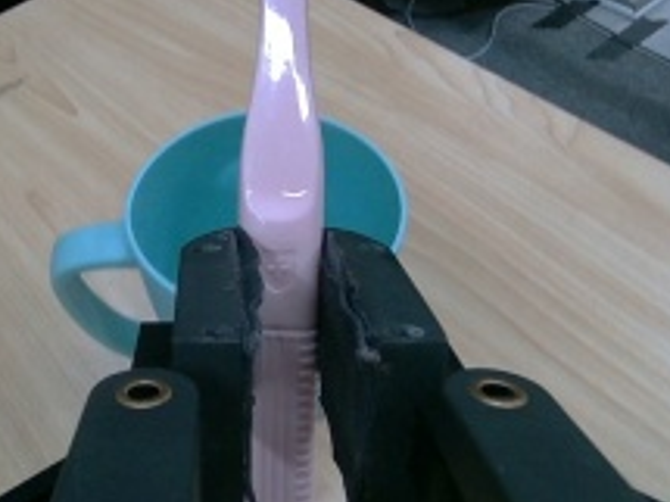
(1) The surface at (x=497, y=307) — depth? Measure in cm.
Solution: 31.5 centimeters from the camera.
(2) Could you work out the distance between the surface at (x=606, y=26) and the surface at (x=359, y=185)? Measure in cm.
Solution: roughly 149.0 centimeters
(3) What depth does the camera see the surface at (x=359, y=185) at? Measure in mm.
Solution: About 242 millimeters.
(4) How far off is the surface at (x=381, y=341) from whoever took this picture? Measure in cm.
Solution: Looks like 7.5 centimeters.
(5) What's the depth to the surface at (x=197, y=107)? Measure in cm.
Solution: Around 38.7 centimeters.
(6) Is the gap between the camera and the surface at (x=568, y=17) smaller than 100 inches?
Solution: yes
